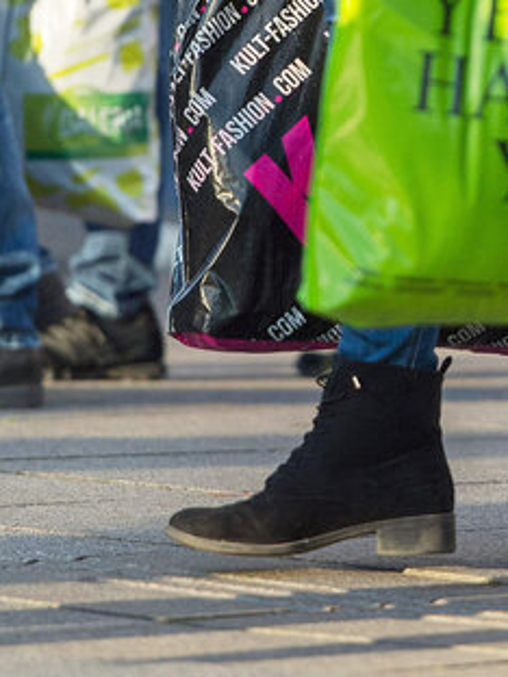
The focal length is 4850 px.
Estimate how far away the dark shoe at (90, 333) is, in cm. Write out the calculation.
Opposite edges: (39, 326), (159, 326)
Real size across the view ≈ 32.4 cm
Size in pixels = 159 - 39 = 120 px
Depth = focal length × real size / size in pixels = 4850 × 32.4 / 120 = 1309.5 cm
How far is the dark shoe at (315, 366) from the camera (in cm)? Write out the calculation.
Opposite edges: (295, 363), (333, 363)
Real size across the view ≈ 10.6 cm
Size in pixels = 333 - 295 = 38 px
Depth = focal length × real size / size in pixels = 4850 × 10.6 / 38 = 1352.9 cm
